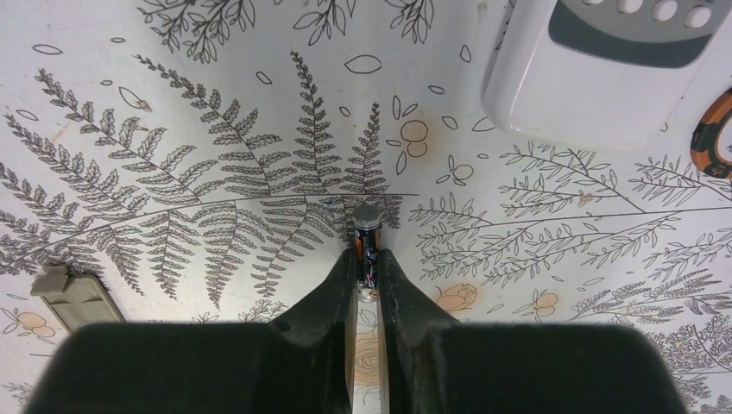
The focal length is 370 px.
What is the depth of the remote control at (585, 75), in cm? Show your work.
Physical span ≈ 5.5 cm
Opposite edges: (491, 75), (694, 75)
Span in pixels = 694 - 491 = 203 px
Depth = focal length * physical span / span in pixels = 370 * 5.5 / 203 = 10.0 cm
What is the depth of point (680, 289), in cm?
17.7
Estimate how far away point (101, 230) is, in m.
0.135
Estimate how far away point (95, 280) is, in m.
0.146
